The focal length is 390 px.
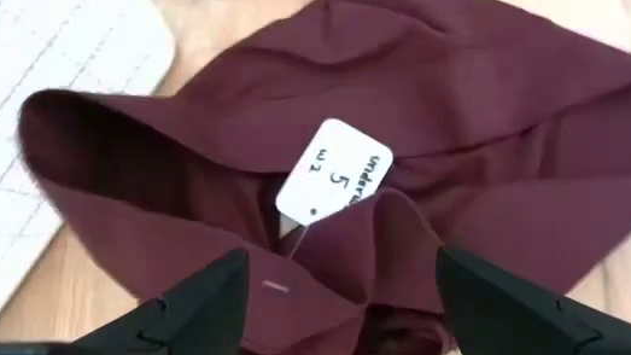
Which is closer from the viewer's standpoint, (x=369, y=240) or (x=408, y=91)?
(x=369, y=240)

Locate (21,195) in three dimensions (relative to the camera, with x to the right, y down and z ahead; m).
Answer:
(-0.134, 0.008, 0.172)

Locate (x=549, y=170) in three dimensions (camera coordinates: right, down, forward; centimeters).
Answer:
(9.8, -0.3, 16.6)

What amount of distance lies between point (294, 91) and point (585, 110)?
0.13 metres

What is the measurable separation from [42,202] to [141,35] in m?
0.10

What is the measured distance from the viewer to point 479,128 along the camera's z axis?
16.9 cm

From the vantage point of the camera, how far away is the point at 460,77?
6.79 inches

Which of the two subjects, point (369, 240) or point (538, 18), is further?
point (538, 18)

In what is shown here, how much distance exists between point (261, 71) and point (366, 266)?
0.12 metres

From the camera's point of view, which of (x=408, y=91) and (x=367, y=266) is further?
(x=408, y=91)

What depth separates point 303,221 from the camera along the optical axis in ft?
0.55

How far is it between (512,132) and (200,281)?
146mm

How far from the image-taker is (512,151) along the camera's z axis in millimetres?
170

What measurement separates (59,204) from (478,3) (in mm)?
191

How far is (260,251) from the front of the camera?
0.422 ft

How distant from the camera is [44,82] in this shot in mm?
153

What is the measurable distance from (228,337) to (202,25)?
194 mm

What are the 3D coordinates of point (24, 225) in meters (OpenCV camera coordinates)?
(-0.142, 0.023, 0.184)

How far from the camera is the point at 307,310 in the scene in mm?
133

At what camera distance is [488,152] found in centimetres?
16.8

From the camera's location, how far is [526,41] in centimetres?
17.4
